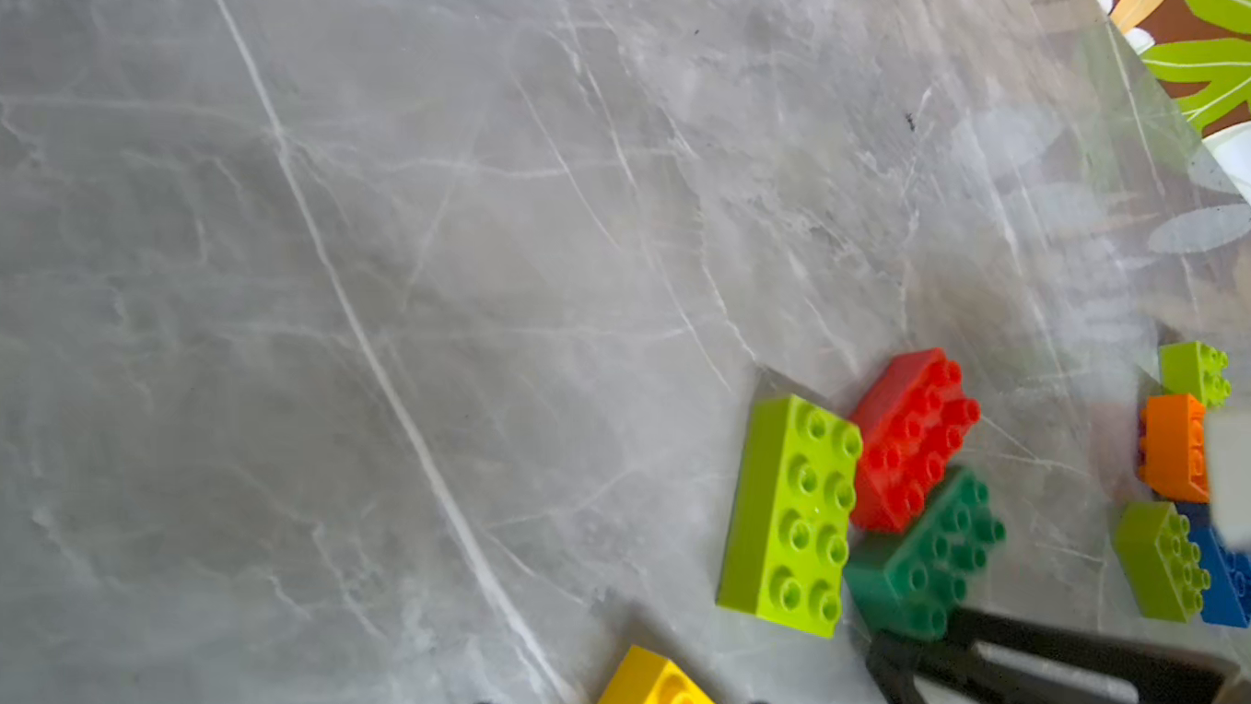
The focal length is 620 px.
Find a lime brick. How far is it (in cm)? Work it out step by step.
Position in the image: (802, 447)
Edge pixels: (735, 503), (847, 523)
Apparent span = √((847 - 735)² + (523 - 503)²) = 114 px
Physical span ≈ 3.6 cm
Distance = focal length × physical span / apparent span = 620 × 3.6 / 114 = 19.6 cm
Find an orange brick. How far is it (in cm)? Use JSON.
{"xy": [1171, 435], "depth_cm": 33.6}
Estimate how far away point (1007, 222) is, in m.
0.307
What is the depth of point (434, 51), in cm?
16.8
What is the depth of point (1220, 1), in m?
0.419
